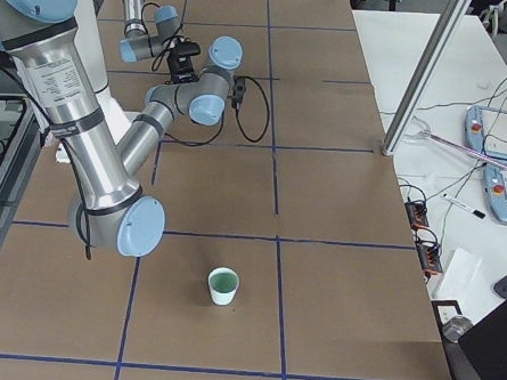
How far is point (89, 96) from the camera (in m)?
0.679
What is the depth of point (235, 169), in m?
1.401
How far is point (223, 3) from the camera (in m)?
2.059
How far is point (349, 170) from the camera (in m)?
1.404
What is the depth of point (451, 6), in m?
1.038
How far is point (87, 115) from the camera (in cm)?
68.2
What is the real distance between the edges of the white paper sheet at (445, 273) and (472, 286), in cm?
8.4
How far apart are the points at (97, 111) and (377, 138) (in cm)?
113.0
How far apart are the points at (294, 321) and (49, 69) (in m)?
0.802
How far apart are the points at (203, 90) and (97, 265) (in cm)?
54.9
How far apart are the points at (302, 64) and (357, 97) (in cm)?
29.4
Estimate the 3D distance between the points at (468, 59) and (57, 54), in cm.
207.6
